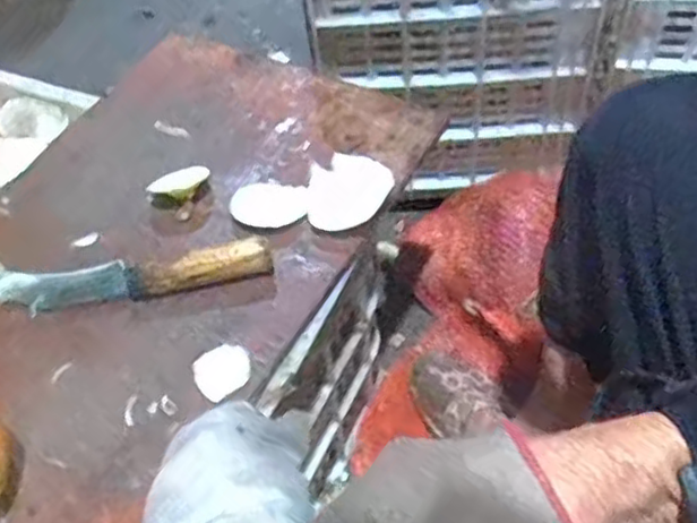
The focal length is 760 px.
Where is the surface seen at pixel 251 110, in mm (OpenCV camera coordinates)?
(-87, -135, 678)

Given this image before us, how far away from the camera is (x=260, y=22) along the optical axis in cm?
122.6

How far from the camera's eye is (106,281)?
1.786 feet

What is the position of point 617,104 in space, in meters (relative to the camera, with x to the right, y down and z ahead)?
(0.153, -0.089, 0.433)

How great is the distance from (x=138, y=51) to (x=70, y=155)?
2.325 feet

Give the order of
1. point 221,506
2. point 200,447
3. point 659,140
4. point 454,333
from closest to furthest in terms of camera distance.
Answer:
1. point 221,506
2. point 200,447
3. point 659,140
4. point 454,333

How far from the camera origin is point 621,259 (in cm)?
43.0

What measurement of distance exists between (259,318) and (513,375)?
36.0cm

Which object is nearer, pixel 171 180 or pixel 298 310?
pixel 298 310

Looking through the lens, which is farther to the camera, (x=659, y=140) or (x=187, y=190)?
(x=187, y=190)

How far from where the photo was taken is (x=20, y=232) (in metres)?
0.608

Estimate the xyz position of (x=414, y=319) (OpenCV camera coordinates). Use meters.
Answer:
(0.076, 0.067, 0.869)

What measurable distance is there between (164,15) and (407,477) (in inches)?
46.35

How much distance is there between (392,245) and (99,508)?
557 mm

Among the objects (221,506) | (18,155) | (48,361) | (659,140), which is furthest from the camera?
(18,155)

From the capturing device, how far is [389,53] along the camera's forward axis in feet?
2.569

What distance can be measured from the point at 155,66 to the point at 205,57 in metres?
0.049

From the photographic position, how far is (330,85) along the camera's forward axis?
692 millimetres

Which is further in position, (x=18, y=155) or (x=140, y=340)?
(x=18, y=155)

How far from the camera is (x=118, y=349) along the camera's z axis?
1.725 feet

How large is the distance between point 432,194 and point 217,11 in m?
0.564

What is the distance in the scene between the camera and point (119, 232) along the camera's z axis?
59.8 centimetres

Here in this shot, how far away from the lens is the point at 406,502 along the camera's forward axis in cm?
26.8
